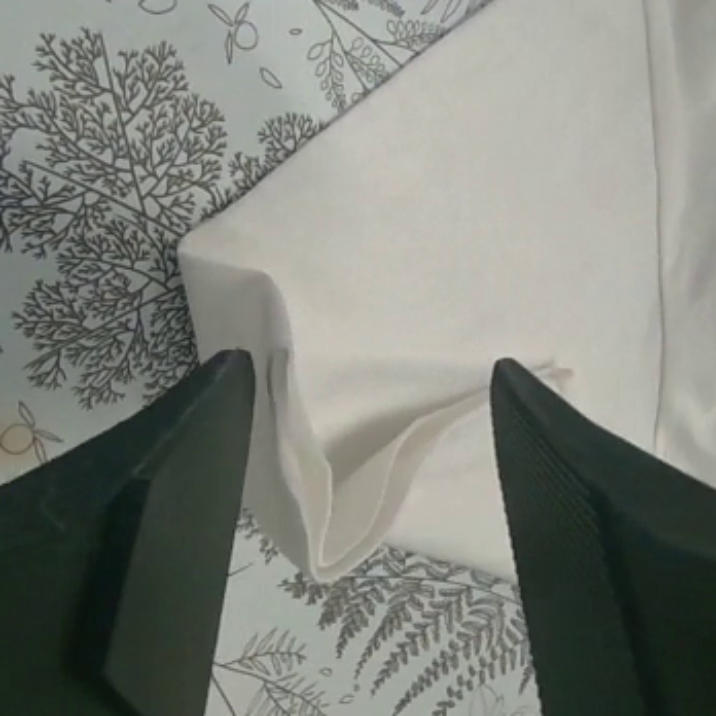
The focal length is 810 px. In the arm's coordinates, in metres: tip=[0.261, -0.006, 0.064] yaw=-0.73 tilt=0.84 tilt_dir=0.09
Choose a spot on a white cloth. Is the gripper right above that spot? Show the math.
White cloth: at (587, 192)
Going straight down, the gripper lands at: (280, 327)
Gap right in the picture: about 0.118 m
Gap up in the picture: about 0.013 m
Picture right, in the arm's axes = (cos(yaw), sin(yaw)) = (cos(-0.73), sin(-0.73)) = (0.745, -0.667)
Picture up, in the arm's axes = (-sin(yaw), cos(yaw)) = (0.667, 0.745)
Move = gap right * picture right + gap up * picture up = 0.118 * (0.745, -0.667) + 0.013 * (0.667, 0.745) = (0.097, -0.069) m
Target = tip + move = (0.261, -0.006) + (0.097, -0.069) = (0.358, -0.075) m
Length of the move = sqrt(0.097^2 + (-0.069)^2) = 0.119 m
Lined up (within 0.02 m)? 0.119 >= 0.02, so no
